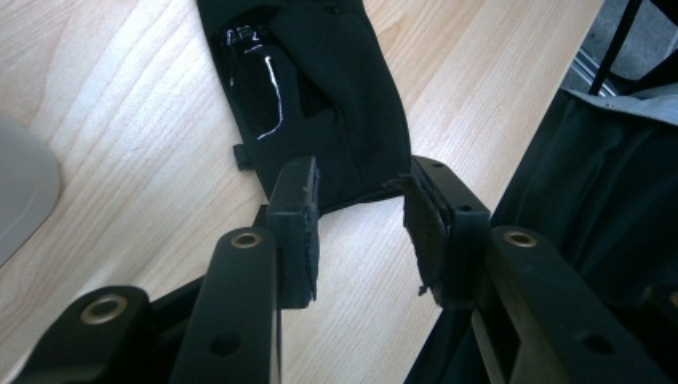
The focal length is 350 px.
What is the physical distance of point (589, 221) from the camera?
0.245 metres

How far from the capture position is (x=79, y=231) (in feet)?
0.544

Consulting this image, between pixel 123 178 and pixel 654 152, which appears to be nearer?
pixel 123 178

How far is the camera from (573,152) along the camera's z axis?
25.6 centimetres

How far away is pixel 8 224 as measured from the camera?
13.7 cm

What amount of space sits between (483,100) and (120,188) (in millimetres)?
227

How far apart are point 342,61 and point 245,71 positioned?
5.5cm

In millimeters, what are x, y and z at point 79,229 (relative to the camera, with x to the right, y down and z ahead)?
(-125, 18, 166)

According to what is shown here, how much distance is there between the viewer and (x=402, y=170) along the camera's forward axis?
197 mm

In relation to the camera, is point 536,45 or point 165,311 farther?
point 536,45

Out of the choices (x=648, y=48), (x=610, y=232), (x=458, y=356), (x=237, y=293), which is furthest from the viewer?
(x=648, y=48)

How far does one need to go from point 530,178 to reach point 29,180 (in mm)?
282

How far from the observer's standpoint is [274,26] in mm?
192

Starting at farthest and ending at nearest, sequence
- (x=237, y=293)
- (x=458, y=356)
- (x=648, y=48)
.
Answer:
(x=648, y=48), (x=458, y=356), (x=237, y=293)

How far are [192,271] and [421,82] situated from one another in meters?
0.178

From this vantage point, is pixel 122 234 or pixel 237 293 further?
pixel 122 234

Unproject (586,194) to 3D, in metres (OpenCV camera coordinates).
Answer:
(0.180, 0.002, 0.251)

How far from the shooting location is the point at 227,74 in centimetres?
18.7

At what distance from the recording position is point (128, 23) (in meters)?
0.187

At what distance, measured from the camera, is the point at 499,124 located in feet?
0.779

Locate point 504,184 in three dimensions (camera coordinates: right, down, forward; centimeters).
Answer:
(11.0, -0.5, 23.1)

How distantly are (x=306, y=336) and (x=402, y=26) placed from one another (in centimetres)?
20.2
